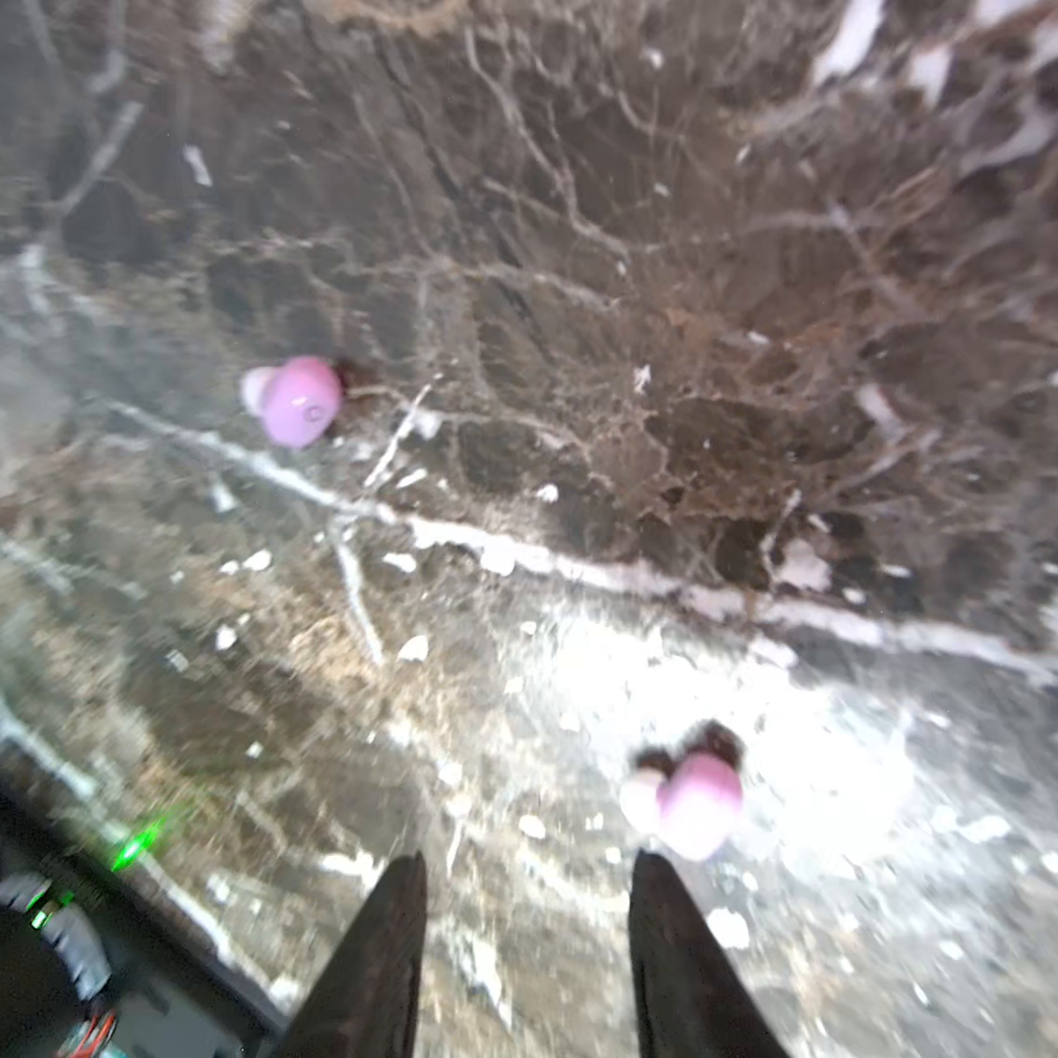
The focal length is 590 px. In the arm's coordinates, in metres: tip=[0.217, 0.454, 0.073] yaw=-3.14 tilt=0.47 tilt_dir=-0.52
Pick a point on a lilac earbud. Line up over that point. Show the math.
Lilac earbud: at (291, 394)
Going straight down, the gripper lands at: (609, 717)
Gap right in the image ≈ -0.074 m
Gap up in the image ≈ 0.071 m
Image right, in the arm's axes = (cos(yaw), sin(yaw)) = (cos(-3.14), sin(-3.14)) = (-1.000, -0.002)
Image up, in the arm's axes = (-sin(yaw), cos(yaw)) = (0.002, -1.000)
Move = gap right × image right + gap up × image up = -0.074 × (-1.000, -0.002) + 0.071 × (0.002, -1.000) = (0.074, -0.071) m
New position = tip + move = (0.217, 0.454) + (0.074, -0.071) = (0.291, 0.383) m
Length of the move = √(0.074² + (-0.071)²) = 0.103 m
Lined up before moving (within 0.02 m)? 0.103 ≥ 0.02, so no
